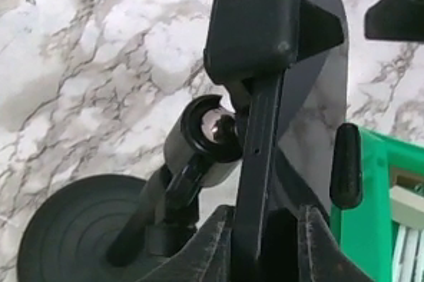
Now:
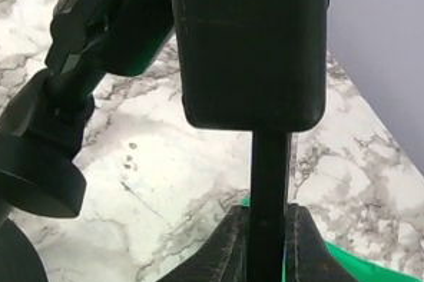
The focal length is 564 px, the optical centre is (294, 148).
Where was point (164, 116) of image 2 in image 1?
hidden
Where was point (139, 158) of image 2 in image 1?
hidden
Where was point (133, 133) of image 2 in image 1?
hidden
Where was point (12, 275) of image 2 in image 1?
hidden
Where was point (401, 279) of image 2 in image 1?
out of view
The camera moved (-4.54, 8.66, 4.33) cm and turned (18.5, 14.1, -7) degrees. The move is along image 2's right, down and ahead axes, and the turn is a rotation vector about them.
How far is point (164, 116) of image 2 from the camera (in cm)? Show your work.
Same point in image 1: hidden, so can't triangulate
Depth by eye ≈ 41.8 cm
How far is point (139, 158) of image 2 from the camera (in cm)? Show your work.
Same point in image 1: hidden, so can't triangulate
Depth by eye ≈ 37.6 cm
